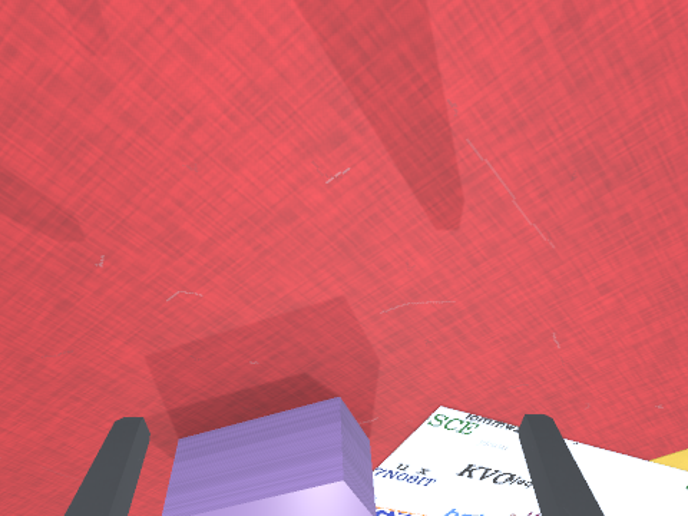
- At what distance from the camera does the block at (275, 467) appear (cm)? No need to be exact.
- Approximately 20cm
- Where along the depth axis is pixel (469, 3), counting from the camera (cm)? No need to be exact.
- Approximately 12cm
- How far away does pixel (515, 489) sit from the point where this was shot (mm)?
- Approximately 274mm
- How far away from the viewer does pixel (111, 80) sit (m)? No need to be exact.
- Approximately 0.13m
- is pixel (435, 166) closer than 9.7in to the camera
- Yes
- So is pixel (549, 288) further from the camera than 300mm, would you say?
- No
